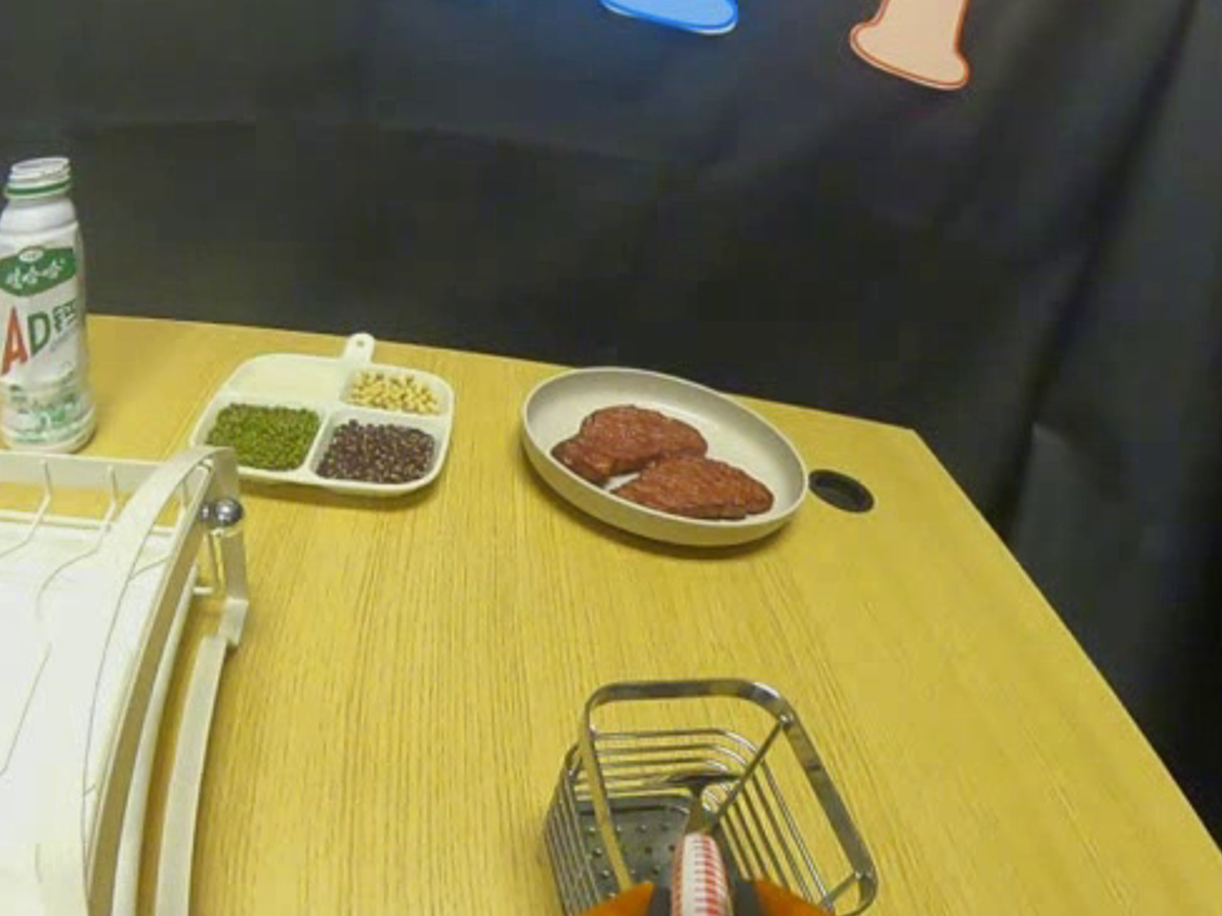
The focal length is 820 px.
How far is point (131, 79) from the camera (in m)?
0.467
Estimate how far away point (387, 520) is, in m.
0.447
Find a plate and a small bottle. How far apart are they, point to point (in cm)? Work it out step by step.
Plate: at (568, 395), depth ≈ 58.0 cm
Small bottle: at (46, 425), depth ≈ 34.0 cm
Offset in the image plane ≈ 27.3 cm
Depth offset = 58.0 - 34.0 = 24.0 cm
Straight-line distance = √(offset in the image plane² + depth offset²) = √(27.3² + 24.0²) = 36.3 cm
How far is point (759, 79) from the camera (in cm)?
69.1
